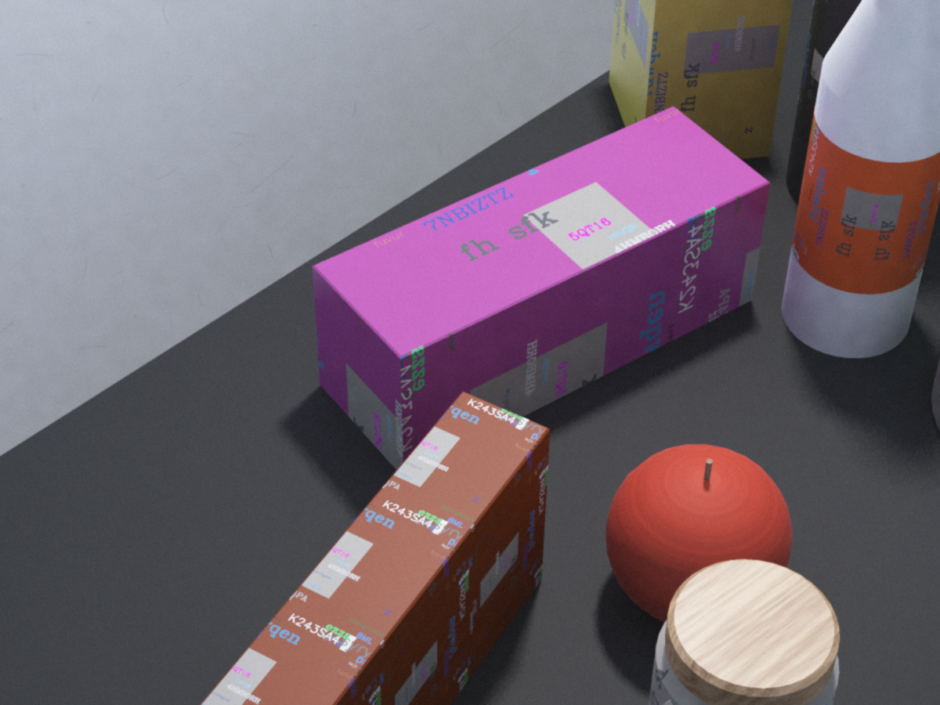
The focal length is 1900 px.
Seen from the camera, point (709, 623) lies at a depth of 0.613 meters.
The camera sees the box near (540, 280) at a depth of 0.804 meters.
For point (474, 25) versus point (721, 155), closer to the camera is point (721, 155).
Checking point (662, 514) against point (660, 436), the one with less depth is point (662, 514).
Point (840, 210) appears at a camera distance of 0.822 meters.
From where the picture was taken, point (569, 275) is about 0.806 meters away.
